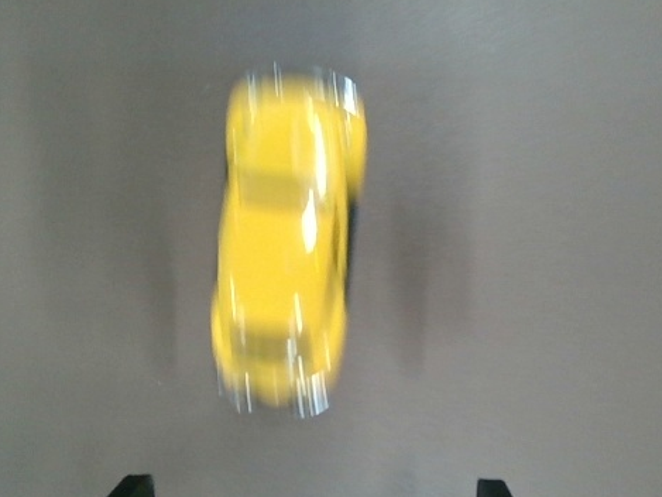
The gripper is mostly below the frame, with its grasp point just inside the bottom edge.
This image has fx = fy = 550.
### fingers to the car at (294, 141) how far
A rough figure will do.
Approx. 10 centimeters.

